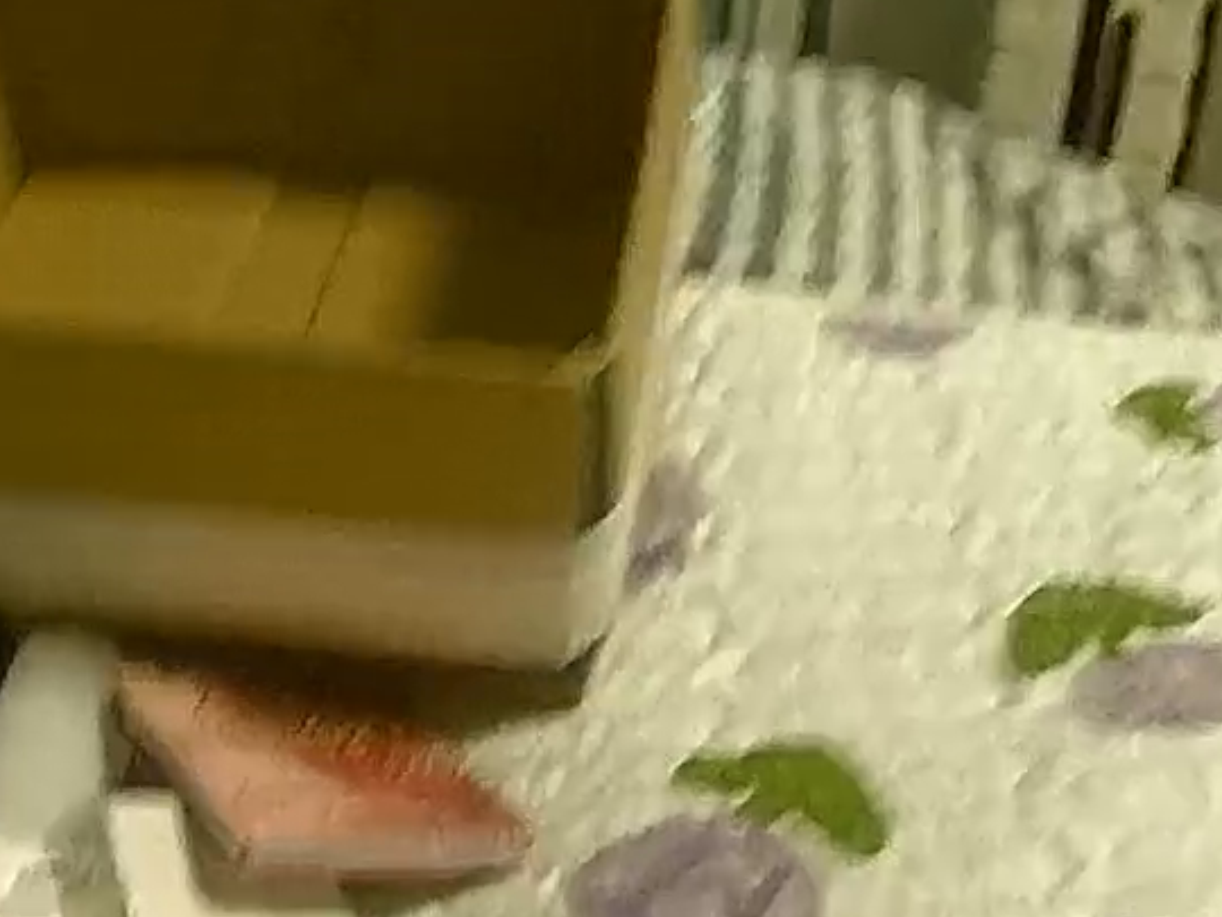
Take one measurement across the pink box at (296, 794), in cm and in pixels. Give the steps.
Real size ≈ 7.5 cm
Endpoints: (142, 751), (519, 857)
Size in pixels = √((519 - 142)² + (857 - 751)²) = 392 px
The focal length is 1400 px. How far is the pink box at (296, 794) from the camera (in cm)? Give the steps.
Depth = focal length × real size / size in pixels = 1400 × 7.5 / 392 = 26.8 cm
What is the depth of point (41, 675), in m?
0.28
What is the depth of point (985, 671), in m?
0.29
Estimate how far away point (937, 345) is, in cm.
38.0
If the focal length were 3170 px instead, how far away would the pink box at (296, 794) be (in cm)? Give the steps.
Depth = focal length × real size / size in pixels = 3170 × 7.5 / 392 = 60.7 cm
